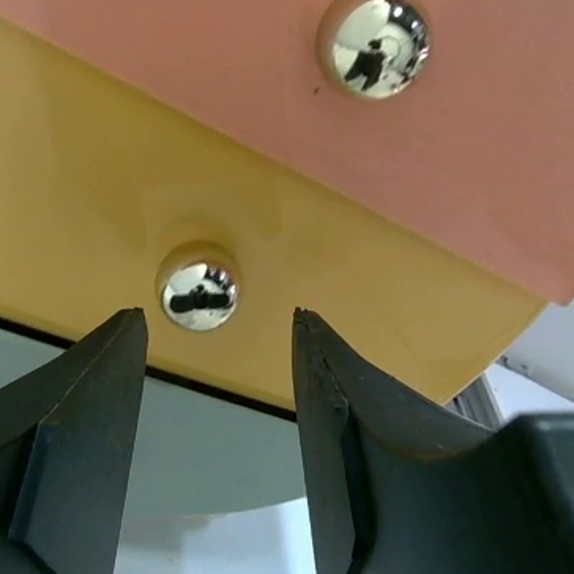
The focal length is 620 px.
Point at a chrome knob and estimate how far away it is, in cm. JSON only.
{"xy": [372, 38], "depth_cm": 12.4}
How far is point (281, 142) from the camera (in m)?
0.145
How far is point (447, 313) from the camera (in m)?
0.182
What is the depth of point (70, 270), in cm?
16.0
